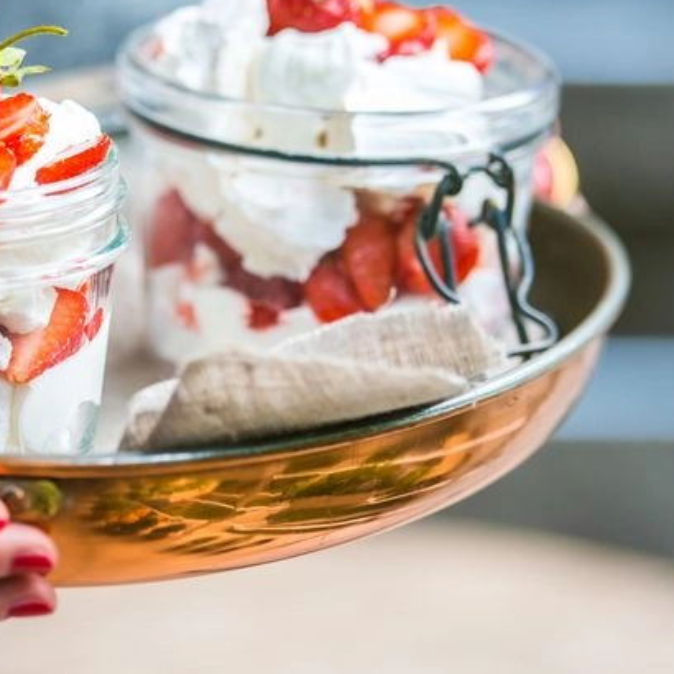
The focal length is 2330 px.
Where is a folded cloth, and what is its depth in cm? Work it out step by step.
Pixel: (316, 378)
Opposite edges: (125, 428), (490, 339)
Apparent size = √((490 - 125)² + (428 - 339)²) = 376 px
True size ≈ 8.3 cm
Distance from the camera = focal length × true size / apparent size = 2330 × 8.3 / 376 = 51.4 cm
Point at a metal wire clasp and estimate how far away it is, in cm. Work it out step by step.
Pixel: (503, 244)
Opposite edges: (444, 171), (541, 350)
Apparent size = √((541 - 444)² + (350 - 171)²) = 204 px
True size ≈ 5.2 cm
Distance from the camera = focal length × true size / apparent size = 2330 × 5.2 / 204 = 59.4 cm
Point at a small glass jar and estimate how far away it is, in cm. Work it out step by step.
Pixel: (332, 206)
Opposite edges: (138, 216), (530, 196)
Apparent size = √((530 - 138)² + (216 - 196)²) = 393 px
True size ≈ 10.3 cm
Distance from the camera = focal length × true size / apparent size = 2330 × 10.3 / 393 = 61.1 cm
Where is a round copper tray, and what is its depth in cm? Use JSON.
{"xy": [316, 462], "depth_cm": 51.2}
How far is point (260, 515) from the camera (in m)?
0.516
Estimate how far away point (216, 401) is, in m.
0.506
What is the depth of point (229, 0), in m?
0.637
